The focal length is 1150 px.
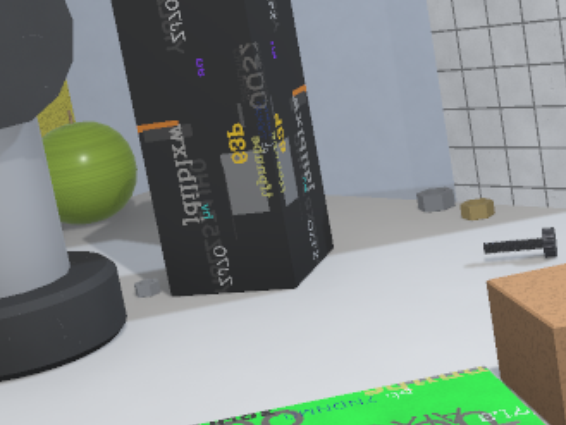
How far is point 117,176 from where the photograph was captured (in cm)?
83.3

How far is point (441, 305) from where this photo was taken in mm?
536

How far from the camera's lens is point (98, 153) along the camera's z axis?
82.6cm

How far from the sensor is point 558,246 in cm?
59.6

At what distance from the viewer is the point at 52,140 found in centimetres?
83.2

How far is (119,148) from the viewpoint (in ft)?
2.754

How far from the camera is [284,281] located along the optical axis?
1.972 ft

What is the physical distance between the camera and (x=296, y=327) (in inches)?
21.20

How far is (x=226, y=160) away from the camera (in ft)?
1.947
